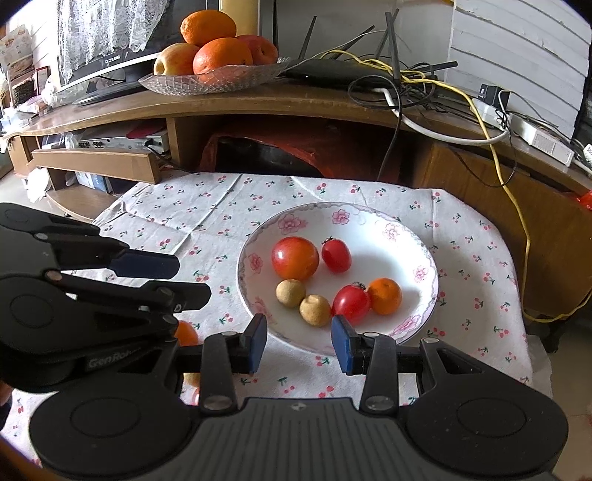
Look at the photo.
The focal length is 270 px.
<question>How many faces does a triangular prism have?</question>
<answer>Five</answer>
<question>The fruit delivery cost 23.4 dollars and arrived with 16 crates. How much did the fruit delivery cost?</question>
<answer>The fruit delivery cost 23.4 dollars.</answer>
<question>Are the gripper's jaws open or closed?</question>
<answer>Open</answer>
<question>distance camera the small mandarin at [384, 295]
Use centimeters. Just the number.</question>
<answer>22</answer>
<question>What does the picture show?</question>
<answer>A black robotic gripper faces a plate of small fruits and tomatoes on a floral cloth, with a cluttered wooden desk behind.</answer>
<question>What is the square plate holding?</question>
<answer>The plate is round; it holds small fruits and tomatoes.</answer>
